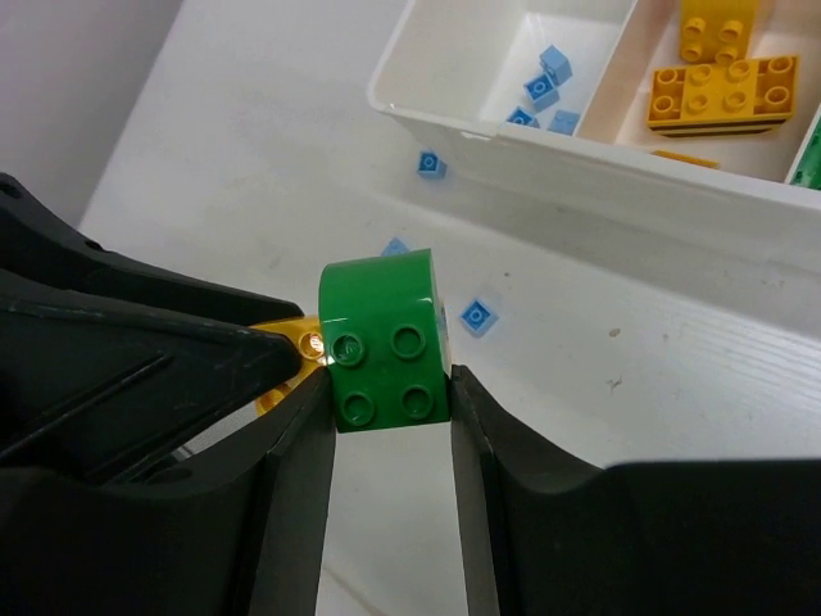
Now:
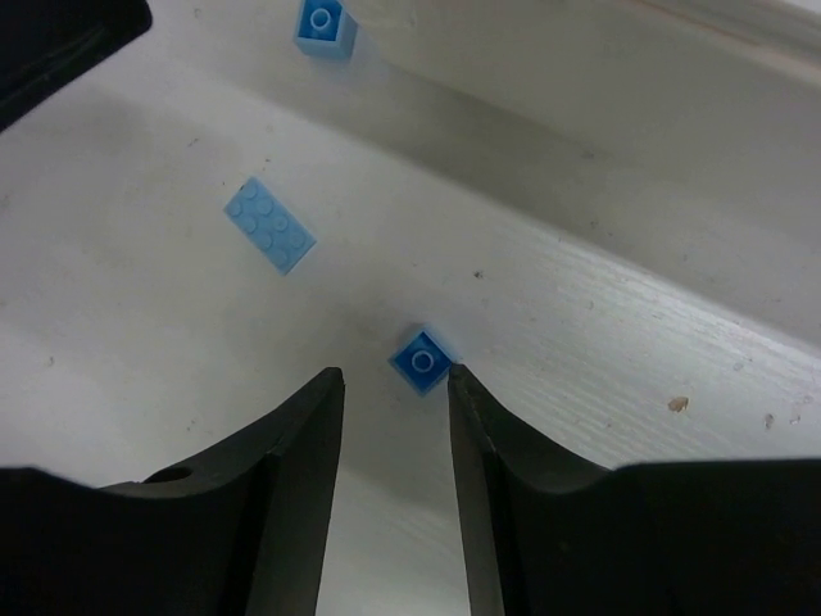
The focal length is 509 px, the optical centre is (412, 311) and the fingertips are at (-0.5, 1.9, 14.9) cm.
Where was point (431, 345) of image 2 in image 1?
[481, 307]
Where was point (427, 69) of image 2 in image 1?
[482, 179]
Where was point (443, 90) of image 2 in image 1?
[488, 187]
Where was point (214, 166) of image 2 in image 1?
[377, 234]
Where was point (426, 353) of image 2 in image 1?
[478, 311]
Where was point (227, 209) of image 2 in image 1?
[383, 253]
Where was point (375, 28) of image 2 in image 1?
[454, 164]
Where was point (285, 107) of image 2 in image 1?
[412, 203]
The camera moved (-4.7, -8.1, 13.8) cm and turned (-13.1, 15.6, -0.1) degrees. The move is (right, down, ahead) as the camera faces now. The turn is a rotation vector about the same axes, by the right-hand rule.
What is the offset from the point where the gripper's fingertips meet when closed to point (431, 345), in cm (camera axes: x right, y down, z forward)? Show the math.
In image 1: (481, 307)
Lens distortion: small
With the camera's turn undone = (481, 307) rotated by (13.1, -15.6, 0.1) degrees = (341, 188)
Shift in y = 188 - 345 = -157 px
Pixels from centre = 188 - 311 = -123 px
Depth = (focal length · move down - pixels from centre · move ahead) / shift = (509 · (-8.1) - (-123) · 13.8) / (-157) = (-4122.9 - (-1697.4)) / (-157) = -2425.5 / (-157) = 15.4 cm
Right of the camera = (x - centre x) · depth / focal length = (431 - 412) · 15.4 / 509 = 0.6 cm
Down from the camera = (y - centre y) · depth / focal length = (345 - 311) · 15.4 / 509 = 1.0 cm
From the fingertips = (right, down, depth) - fingertips = (0.6, 1.0, 15.4) - (-0.5, 1.9, 14.9) = (1.1, -0.9, 0.5) cm
If I closed now, would that point be between the fingertips? maybe
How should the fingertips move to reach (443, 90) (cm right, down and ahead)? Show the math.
In image 1: (488, 187)
Lens distortion: small
With the camera's turn undone = (488, 187) rotated by (13.1, -15.6, 0.1) degrees = (349, 54)
Shift in x = 349 - 443 = -94 px
Pixels from centre = 349 - 412 = -63 px
Depth = (focal length · move right - pixels from centre · move ahead) / shift = (509 · (-4.7) - (-63) · 13.8) / (-94) = (-2392.3 - (-869.4)) / (-94) = -1522.9 / (-94) = 16.2 cm
Right of the camera = (x - centre x) · depth / focal length = (443 - 412) · 16.2 / 509 = 1.0 cm
Down from the camera = (y - centre y) · depth / focal length = (90 - 311) · 16.2 / 509 = -7.0 cm
From the fingertips = (right, down, depth) - fingertips = (1.0, -7.0, 16.2) - (-0.5, 1.9, 14.9) = (1.5, -8.9, 1.3) cm
If I closed now, would that point be between the fingertips? no
